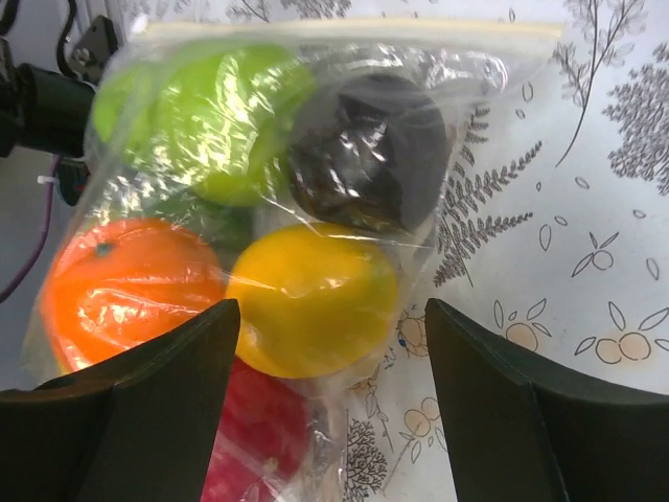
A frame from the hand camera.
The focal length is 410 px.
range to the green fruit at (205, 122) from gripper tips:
3.7 inches
